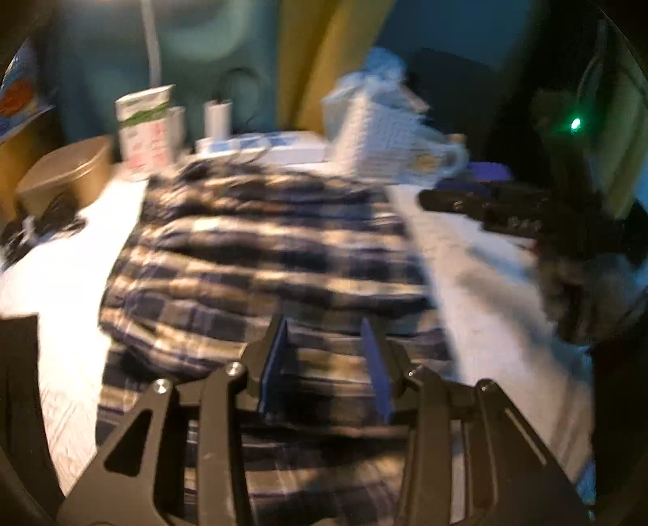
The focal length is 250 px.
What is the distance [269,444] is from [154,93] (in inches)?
13.63

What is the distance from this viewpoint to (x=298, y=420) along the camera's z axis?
105 mm

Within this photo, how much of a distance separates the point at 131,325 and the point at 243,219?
0.345 ft

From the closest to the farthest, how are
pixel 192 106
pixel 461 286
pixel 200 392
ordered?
pixel 200 392 → pixel 461 286 → pixel 192 106

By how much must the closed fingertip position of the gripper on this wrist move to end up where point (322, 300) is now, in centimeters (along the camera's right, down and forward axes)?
(0.0, -1.1, 2.3)

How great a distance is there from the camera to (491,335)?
19.8cm

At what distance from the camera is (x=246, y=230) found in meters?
0.16

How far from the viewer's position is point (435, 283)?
0.23 m

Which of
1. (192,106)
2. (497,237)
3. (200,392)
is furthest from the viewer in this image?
(497,237)

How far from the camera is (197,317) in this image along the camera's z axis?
11.7cm

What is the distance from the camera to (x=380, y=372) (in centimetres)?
8.2

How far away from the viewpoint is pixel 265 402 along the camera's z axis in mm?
68

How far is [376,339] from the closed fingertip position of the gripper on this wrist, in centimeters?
3.9

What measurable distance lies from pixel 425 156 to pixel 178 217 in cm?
34.0

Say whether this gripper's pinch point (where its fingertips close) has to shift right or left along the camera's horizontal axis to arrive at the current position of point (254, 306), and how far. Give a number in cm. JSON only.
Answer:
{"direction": "left", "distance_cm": 3.9}

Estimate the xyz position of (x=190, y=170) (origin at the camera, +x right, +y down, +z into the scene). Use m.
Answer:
(-0.108, -0.073, 0.170)

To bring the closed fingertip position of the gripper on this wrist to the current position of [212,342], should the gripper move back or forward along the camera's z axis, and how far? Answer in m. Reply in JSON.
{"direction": "back", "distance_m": 0.019}

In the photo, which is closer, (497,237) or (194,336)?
(194,336)

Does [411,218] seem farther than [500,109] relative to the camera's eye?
No

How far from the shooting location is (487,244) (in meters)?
0.30

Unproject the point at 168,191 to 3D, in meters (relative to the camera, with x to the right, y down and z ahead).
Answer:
(-0.119, -0.054, 0.158)

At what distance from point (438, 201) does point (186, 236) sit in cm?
18.8

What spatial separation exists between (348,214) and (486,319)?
178 millimetres

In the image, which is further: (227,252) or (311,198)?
(311,198)

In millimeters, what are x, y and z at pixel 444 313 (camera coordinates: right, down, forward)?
(114, 49, 208)

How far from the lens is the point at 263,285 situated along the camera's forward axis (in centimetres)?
14.6
